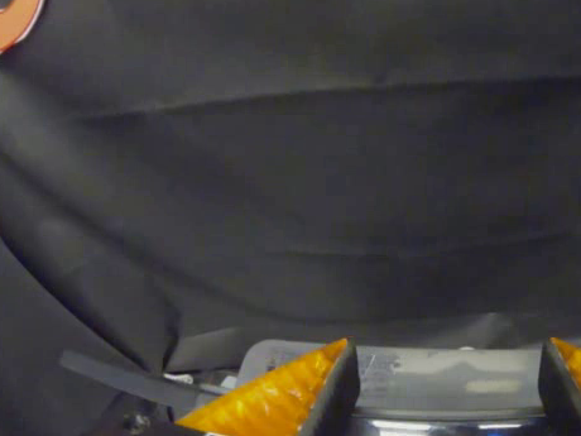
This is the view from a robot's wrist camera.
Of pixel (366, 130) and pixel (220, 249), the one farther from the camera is pixel (220, 249).
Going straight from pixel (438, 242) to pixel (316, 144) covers 0.27 m.
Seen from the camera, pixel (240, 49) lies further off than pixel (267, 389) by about 0.28 m.
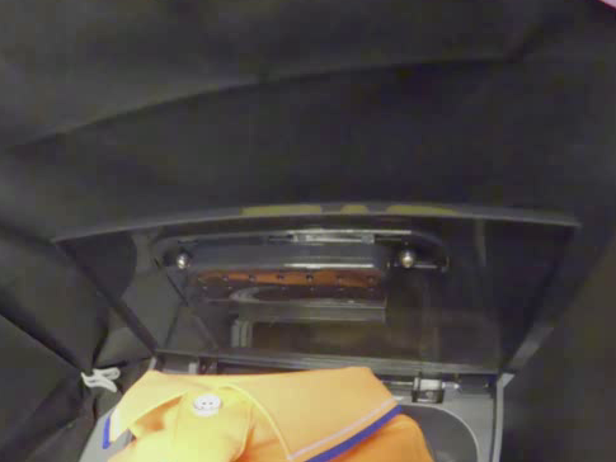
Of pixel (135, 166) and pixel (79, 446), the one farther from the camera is pixel (79, 446).
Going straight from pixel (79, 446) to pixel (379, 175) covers 1.30 m.
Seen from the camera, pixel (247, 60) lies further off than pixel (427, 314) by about 0.17 m.
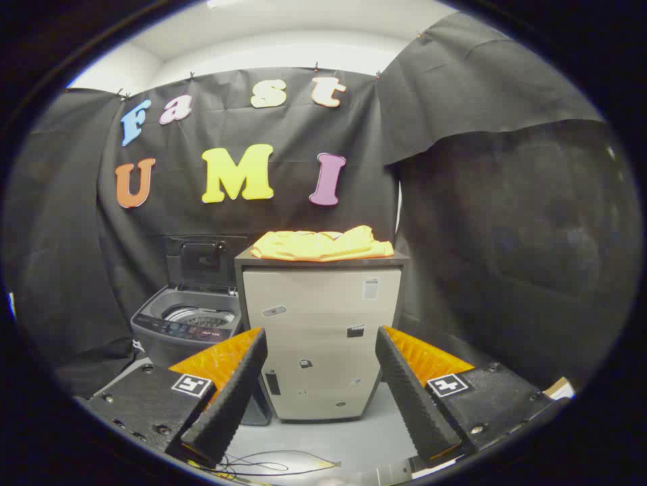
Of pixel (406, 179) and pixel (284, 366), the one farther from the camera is pixel (406, 179).
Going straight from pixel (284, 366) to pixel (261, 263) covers 0.36 m.
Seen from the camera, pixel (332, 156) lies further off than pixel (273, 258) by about 0.51 m.
